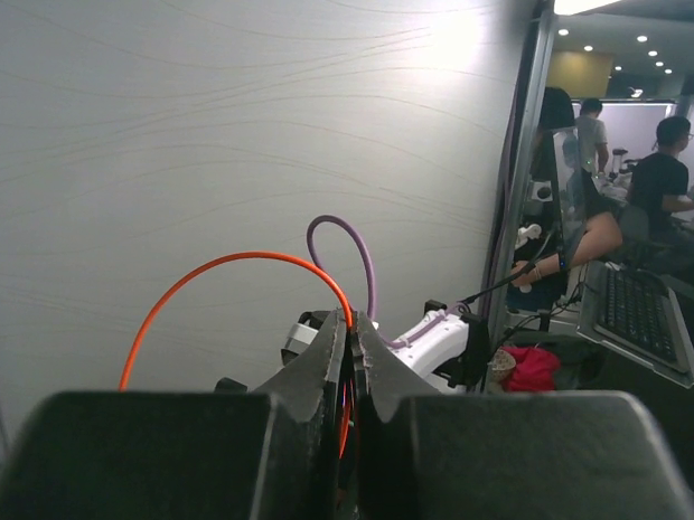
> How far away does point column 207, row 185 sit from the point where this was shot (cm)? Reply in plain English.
From where the picture was taken, point column 207, row 185 is about 76.0 cm away.
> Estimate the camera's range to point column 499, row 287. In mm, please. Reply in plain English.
From the lens, point column 499, row 287 is about 878 mm away.
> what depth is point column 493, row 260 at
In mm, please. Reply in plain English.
The distance from the camera to point column 493, row 260 is 882 mm.
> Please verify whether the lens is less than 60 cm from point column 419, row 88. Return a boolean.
false
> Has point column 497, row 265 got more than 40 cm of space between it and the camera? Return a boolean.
true
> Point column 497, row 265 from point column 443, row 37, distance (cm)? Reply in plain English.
The distance separating point column 497, row 265 and point column 443, row 37 is roughly 43.4 cm.
